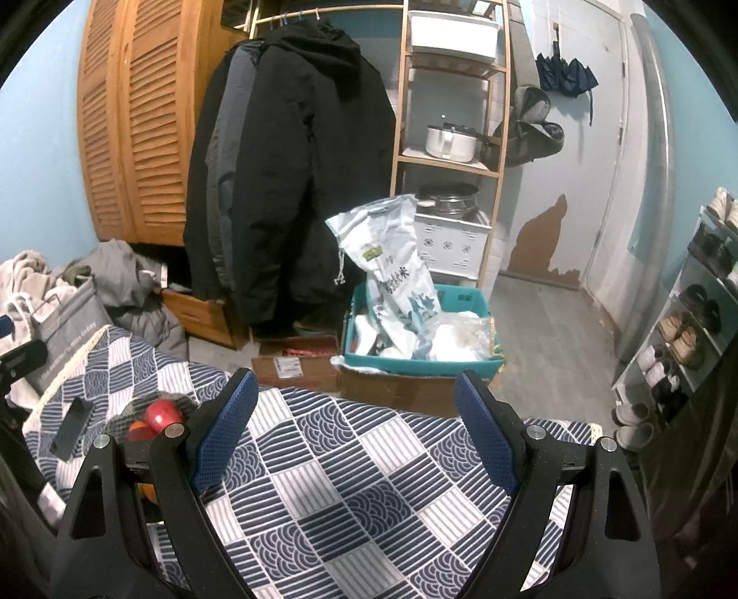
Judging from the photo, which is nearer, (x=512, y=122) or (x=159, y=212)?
(x=512, y=122)

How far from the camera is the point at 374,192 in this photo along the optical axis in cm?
69.0

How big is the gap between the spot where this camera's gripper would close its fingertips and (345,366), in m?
0.471

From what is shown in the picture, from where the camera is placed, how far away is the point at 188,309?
0.933 metres

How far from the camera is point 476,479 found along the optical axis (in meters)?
0.340

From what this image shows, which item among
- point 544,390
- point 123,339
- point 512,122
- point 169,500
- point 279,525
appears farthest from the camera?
point 544,390

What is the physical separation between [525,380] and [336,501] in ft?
3.070

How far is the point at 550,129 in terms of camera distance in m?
0.536

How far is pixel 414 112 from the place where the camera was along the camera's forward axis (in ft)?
2.695

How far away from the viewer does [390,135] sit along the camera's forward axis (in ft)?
2.549

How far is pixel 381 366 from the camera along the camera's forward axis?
0.574m

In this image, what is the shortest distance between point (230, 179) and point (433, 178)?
67.3cm

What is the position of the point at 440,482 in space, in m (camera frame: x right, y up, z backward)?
(0.123, -0.272, -0.343)

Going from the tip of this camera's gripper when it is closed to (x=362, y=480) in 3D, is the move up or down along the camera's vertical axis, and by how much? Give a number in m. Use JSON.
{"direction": "down", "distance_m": 0.224}

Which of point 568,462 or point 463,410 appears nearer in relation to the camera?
point 568,462

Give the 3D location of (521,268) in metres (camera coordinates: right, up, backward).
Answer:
(1.012, 0.181, -1.541)

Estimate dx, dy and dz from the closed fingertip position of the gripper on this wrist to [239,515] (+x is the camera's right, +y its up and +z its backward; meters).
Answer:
(-0.154, -0.246, -0.137)

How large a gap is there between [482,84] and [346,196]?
69.3 centimetres

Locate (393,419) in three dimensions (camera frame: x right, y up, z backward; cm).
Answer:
(5.7, -18.8, -41.1)

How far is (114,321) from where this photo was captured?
2.356 ft

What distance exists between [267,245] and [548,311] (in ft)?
4.762

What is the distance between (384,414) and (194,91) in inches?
33.20

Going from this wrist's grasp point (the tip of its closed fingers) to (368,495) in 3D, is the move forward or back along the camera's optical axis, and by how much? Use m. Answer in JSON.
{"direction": "forward", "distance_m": 0.200}

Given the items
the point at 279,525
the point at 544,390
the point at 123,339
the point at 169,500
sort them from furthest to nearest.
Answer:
the point at 544,390 > the point at 123,339 > the point at 279,525 > the point at 169,500

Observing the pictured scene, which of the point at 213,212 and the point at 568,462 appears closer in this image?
the point at 568,462

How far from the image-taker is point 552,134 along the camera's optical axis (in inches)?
20.89

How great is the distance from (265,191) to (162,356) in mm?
402
